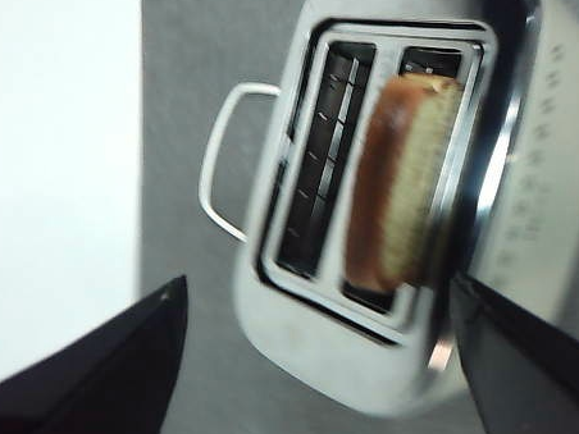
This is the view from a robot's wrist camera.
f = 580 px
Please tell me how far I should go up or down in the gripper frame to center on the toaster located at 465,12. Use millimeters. up 46mm
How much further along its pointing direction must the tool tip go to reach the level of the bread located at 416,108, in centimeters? roughly 16.0cm
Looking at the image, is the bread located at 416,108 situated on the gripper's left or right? right
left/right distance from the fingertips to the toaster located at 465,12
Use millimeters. right 73mm
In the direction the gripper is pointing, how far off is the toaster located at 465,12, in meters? roughly 0.201m
